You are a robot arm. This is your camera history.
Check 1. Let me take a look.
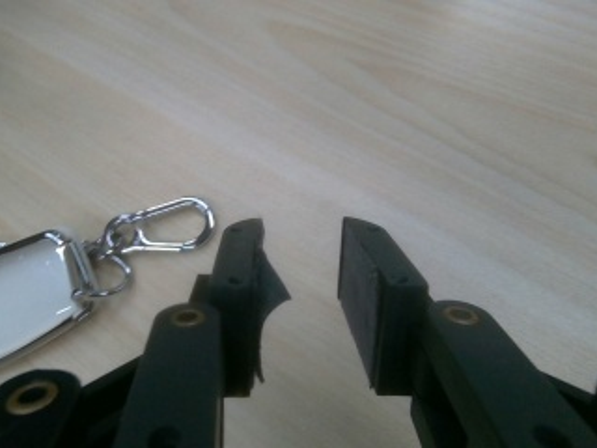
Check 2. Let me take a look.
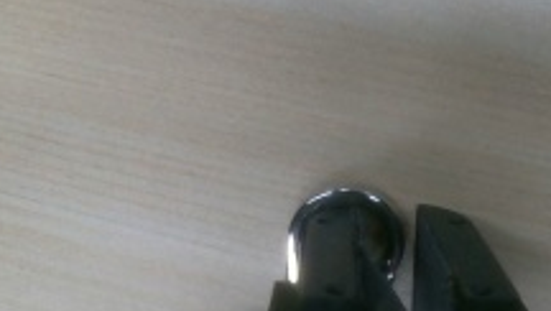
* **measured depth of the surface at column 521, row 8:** 94 mm
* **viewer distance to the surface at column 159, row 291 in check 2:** 131 mm
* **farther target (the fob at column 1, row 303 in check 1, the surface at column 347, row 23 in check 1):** the surface at column 347, row 23 in check 1
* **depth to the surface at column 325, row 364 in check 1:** 145 mm
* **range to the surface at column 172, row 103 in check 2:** 118 mm
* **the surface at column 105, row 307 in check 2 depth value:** 137 mm
